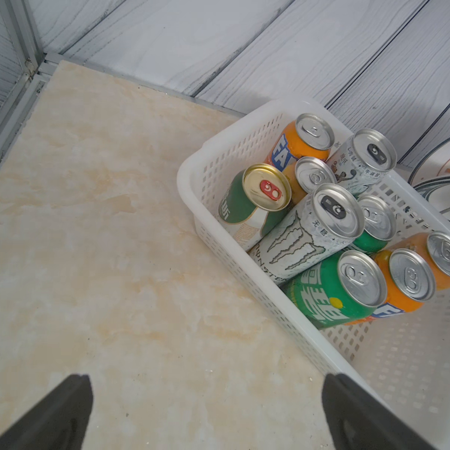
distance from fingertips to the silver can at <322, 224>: 17.7 cm
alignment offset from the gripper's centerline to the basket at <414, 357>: right by 24.1 cm; down by 15.2 cm
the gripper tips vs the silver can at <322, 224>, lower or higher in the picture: lower
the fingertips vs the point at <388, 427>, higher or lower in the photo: higher
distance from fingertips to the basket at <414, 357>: 31.3 cm
